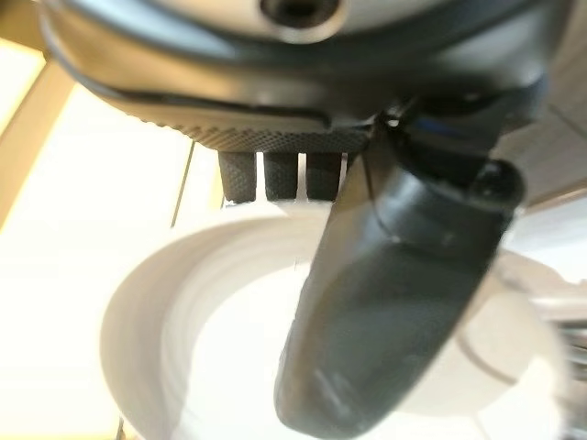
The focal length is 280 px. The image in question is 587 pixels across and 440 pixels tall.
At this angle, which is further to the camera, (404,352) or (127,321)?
(127,321)

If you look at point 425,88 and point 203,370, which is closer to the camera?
point 425,88

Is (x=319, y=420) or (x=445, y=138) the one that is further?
(x=319, y=420)

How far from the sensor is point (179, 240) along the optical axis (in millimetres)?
114

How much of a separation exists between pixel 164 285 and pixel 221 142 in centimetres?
8.4

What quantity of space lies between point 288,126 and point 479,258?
4.9 cm

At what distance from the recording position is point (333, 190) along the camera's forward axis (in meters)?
0.12

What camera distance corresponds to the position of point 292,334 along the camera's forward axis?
0.09 m

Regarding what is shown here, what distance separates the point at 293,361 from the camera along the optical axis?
0.277ft

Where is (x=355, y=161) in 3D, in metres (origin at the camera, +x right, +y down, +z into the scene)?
(0.011, -0.016, 0.064)

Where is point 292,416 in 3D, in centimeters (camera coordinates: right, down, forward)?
(-0.5, 6.3, 9.4)

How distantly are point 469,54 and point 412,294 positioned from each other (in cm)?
4.5

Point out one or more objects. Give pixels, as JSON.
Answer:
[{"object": "white plate", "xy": [211, 339]}]

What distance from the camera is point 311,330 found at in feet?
0.25

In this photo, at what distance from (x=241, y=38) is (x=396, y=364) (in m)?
0.08

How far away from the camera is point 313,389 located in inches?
3.32

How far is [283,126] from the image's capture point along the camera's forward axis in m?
0.06

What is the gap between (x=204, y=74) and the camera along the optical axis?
4.6 cm
